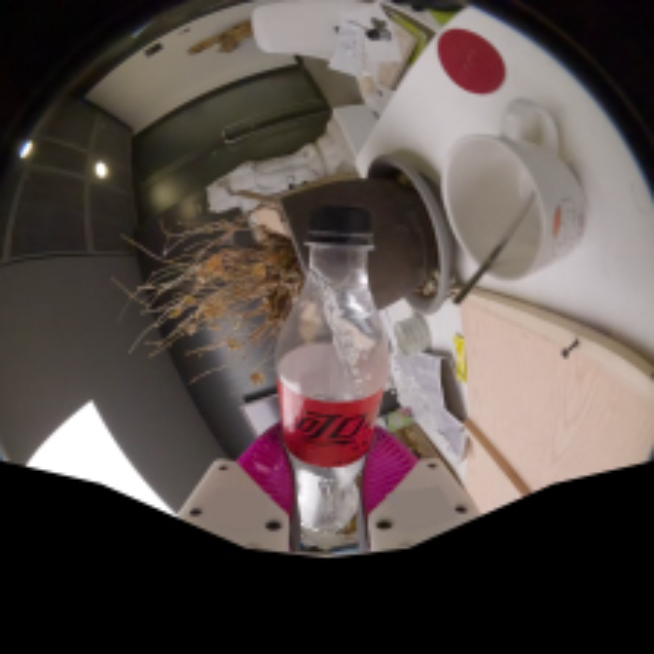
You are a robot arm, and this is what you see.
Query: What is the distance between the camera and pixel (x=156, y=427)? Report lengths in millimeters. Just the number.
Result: 1757
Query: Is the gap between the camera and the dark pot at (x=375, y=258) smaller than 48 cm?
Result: Yes.
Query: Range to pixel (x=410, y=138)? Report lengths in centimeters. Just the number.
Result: 26.5
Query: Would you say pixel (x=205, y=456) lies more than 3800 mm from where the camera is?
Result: No.
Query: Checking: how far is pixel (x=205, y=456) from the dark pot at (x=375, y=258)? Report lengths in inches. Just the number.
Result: 112.9
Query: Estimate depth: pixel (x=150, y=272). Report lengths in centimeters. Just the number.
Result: 226.6
